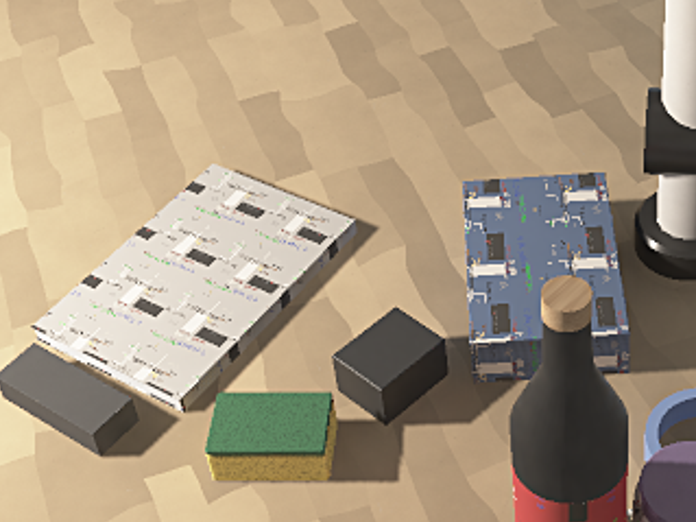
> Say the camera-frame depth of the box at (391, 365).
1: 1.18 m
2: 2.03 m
1
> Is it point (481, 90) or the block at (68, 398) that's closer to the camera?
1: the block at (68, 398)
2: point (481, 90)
1
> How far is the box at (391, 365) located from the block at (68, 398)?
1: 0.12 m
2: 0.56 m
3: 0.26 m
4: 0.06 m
3
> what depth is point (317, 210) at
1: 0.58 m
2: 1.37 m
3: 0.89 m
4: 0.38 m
2
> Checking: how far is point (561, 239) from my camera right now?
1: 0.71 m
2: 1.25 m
2
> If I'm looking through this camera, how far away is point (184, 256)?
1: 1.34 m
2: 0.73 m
1
